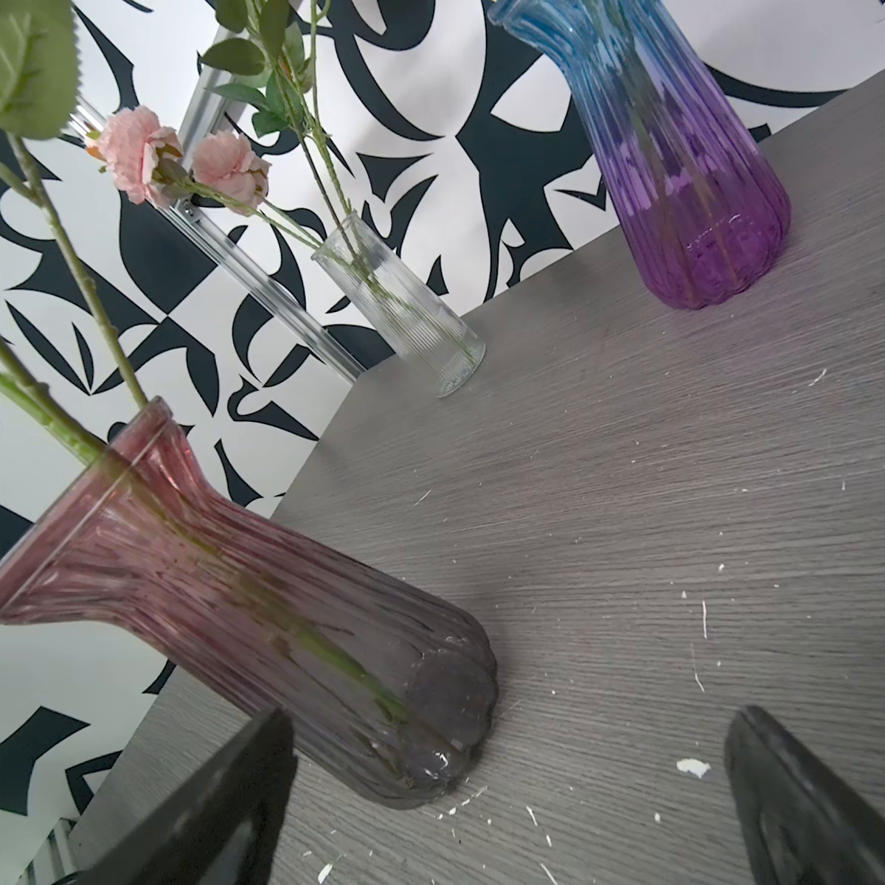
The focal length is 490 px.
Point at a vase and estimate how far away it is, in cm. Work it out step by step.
Pixel: (302, 631)
Endpoints: (50, 507), (496, 698)
Apparent size = sqrt((496 - 50)^2 + (698 - 507)^2) = 485 px
Real size ≈ 21.2 cm
Distance from the camera = focal length * real size / apparent size = 490 * 21.2 / 485 = 21.4 cm
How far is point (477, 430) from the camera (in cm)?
49.6
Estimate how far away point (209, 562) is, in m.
0.20
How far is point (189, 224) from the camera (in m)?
0.83
